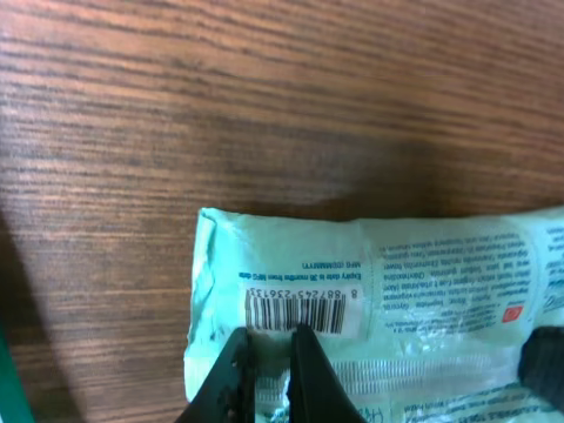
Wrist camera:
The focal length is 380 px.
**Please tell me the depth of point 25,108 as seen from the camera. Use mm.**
79

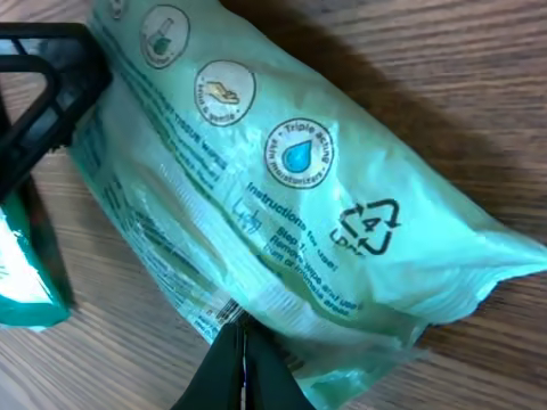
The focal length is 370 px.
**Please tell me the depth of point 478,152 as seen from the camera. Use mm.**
73

